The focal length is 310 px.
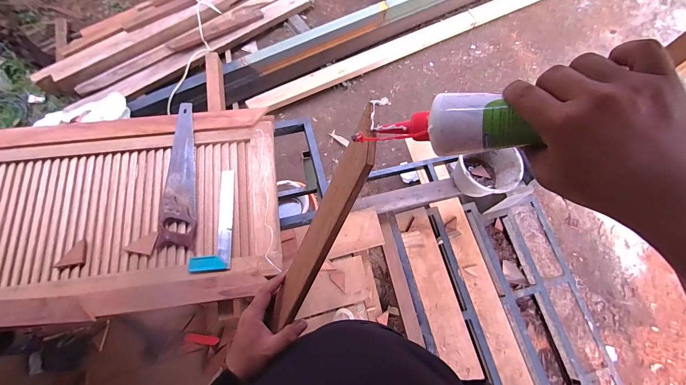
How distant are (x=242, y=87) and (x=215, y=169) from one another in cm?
154.9

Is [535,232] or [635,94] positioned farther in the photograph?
[535,232]

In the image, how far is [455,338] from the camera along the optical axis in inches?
59.67

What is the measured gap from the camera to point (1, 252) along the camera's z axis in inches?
35.98

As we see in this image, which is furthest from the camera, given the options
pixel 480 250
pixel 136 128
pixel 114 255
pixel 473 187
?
pixel 480 250

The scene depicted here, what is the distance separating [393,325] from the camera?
1943 mm

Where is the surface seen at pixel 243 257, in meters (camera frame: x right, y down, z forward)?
(-0.281, 0.186, 0.889)

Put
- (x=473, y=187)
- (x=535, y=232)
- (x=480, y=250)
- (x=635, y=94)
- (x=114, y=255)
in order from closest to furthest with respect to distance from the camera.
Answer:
(x=635, y=94) → (x=114, y=255) → (x=473, y=187) → (x=480, y=250) → (x=535, y=232)

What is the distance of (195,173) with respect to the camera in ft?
3.213

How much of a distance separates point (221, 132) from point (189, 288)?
19.56 inches

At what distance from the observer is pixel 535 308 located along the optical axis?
6.586 ft

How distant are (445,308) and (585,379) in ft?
3.219

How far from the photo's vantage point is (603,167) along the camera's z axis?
211 mm

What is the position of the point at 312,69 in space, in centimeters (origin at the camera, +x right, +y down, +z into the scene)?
(-24.1, -97.6, 247.9)

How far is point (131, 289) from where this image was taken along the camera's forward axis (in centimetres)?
84.3

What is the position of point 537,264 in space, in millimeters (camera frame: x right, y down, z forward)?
(1281, 473, 2071)

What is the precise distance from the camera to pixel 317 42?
7.908ft

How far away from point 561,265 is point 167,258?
2.327 metres

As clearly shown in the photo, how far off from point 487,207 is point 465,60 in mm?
1325

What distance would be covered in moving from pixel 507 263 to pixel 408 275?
0.960 metres

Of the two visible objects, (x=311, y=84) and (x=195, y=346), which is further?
(x=311, y=84)

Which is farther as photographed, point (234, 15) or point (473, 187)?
point (234, 15)

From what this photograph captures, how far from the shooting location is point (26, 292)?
80.8 centimetres
